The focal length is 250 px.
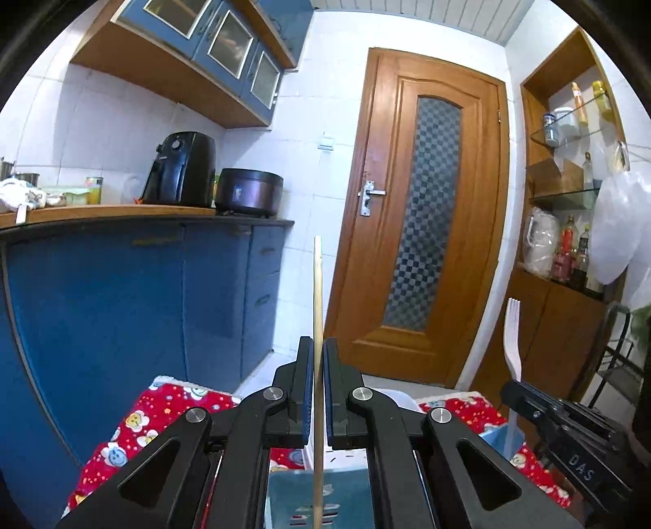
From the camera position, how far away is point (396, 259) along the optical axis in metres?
1.219

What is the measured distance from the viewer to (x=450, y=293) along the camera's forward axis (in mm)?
1199

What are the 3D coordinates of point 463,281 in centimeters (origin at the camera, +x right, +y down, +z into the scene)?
(74.9, 1.2, 117.4)

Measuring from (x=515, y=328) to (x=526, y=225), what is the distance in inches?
45.28

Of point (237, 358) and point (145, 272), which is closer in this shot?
point (145, 272)

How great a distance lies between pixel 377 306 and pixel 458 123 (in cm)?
110.5

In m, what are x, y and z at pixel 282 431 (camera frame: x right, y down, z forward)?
(-0.012, 0.047, 0.066)

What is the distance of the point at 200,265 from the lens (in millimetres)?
662

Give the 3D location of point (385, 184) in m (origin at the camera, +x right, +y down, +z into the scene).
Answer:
(0.319, -0.466, 1.152)

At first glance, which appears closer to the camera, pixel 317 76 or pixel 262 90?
pixel 262 90

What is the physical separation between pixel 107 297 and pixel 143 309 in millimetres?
113

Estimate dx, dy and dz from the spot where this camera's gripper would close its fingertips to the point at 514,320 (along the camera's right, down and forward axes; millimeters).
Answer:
(147, -3, 17)

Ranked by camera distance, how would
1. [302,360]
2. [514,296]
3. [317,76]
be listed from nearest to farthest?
[302,360]
[514,296]
[317,76]

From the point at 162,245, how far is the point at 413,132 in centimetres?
122.2

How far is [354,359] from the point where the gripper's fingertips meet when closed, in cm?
131.4

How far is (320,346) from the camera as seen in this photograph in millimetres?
119

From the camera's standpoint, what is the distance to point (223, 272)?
79.4 centimetres

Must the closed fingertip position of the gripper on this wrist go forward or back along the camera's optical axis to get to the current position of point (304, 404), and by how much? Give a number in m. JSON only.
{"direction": "back", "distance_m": 0.052}

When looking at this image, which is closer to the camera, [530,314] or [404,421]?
[404,421]

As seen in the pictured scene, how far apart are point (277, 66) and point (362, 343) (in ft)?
5.418

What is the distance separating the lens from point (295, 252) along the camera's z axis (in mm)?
1339

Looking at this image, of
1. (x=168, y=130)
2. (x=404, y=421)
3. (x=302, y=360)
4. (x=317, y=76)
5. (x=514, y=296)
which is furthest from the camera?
(x=317, y=76)

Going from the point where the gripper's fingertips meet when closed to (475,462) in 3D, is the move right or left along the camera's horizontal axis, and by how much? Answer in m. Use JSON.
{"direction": "right", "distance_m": 0.044}

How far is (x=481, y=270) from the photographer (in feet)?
3.739

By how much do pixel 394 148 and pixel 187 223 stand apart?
102.9 centimetres

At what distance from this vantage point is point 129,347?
42.7cm

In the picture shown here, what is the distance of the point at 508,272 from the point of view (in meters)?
1.050
